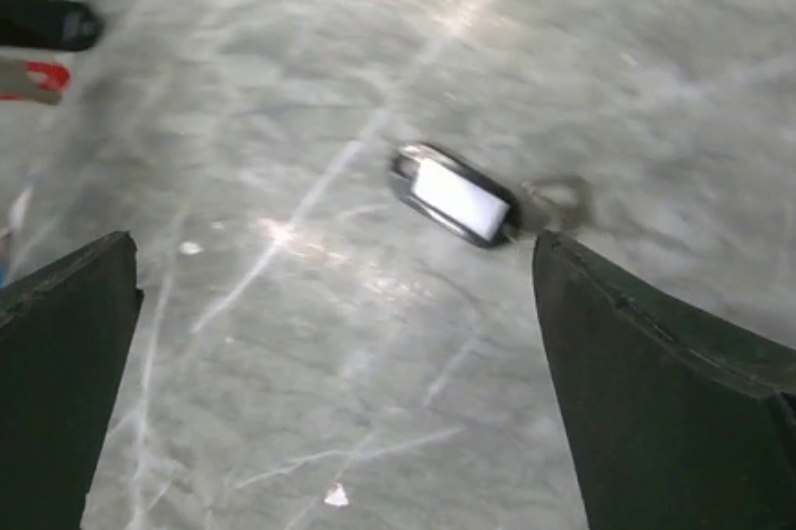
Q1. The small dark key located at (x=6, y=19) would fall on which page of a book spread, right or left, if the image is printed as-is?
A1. Left.

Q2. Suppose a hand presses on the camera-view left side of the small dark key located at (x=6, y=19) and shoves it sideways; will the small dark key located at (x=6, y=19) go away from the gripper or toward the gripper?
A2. Toward the gripper.

